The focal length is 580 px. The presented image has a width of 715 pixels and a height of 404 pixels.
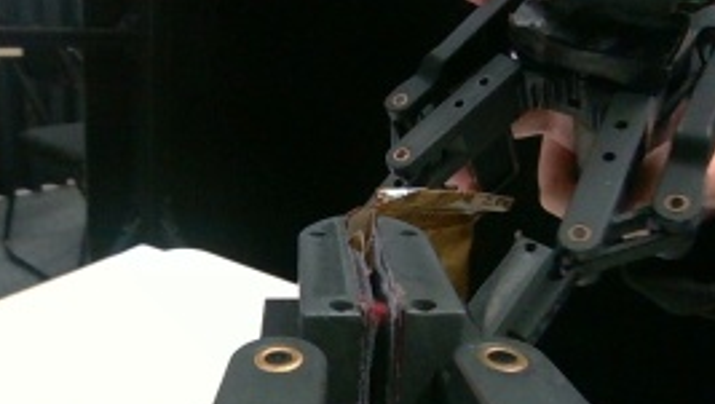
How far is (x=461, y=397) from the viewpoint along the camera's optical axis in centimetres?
7.0

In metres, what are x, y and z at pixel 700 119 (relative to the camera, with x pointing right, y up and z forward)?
(0.086, 0.021, 0.157)

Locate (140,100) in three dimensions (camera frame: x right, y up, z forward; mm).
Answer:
(-536, 251, 1414)

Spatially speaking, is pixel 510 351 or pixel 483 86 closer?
pixel 510 351

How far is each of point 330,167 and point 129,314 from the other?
2.482ft

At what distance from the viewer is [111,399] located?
0.36 meters

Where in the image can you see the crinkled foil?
(427, 212)

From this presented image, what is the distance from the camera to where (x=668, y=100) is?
175 millimetres

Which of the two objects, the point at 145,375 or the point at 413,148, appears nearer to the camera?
the point at 413,148

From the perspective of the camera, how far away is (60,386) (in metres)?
0.41

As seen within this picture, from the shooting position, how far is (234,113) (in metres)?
1.27

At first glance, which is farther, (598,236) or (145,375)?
(145,375)

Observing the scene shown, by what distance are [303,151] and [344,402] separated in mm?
1122

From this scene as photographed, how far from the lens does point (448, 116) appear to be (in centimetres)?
19.3

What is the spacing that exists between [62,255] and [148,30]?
3.281ft

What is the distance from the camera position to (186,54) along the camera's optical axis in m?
1.32

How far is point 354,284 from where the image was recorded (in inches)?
3.41

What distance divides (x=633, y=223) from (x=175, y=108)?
132.8 centimetres
